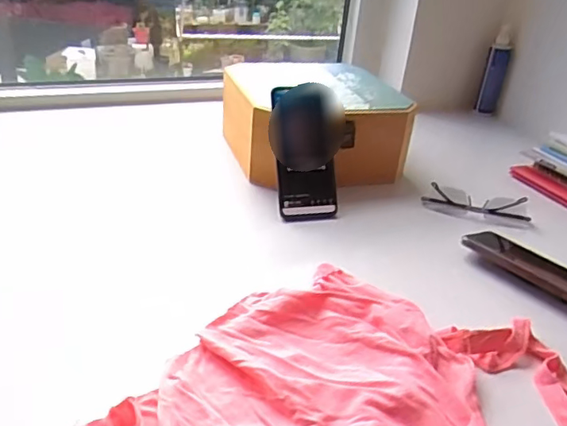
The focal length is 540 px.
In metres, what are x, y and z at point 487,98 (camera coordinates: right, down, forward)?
(0.422, -0.238, 1.127)

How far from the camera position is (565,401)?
44.8 cm

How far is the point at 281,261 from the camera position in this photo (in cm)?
83.2

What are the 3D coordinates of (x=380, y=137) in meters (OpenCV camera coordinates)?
(0.137, -0.106, 0.767)

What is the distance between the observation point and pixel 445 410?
40.8cm

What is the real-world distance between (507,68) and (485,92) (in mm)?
64

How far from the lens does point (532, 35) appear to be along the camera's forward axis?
3.497 ft

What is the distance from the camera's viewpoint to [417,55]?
124.3 centimetres

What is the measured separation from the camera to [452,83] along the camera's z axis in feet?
3.974

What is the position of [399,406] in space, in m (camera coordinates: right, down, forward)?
(0.086, 0.143, 0.403)

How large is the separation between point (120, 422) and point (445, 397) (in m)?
0.241

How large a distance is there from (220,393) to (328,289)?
0.477ft

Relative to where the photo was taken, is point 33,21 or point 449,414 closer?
point 449,414

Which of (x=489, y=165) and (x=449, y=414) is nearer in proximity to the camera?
(x=449, y=414)

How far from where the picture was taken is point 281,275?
83.4 centimetres

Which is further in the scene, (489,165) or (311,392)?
(489,165)

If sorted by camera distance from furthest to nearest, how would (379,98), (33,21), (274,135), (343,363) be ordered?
(33,21) > (379,98) > (274,135) > (343,363)

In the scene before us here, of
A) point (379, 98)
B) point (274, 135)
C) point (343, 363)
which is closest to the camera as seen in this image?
point (343, 363)

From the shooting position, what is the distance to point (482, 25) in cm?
110.6

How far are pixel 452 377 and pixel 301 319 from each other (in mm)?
140

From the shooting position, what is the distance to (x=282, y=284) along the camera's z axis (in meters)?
0.834

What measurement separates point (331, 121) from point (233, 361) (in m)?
0.352

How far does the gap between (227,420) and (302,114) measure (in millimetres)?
399
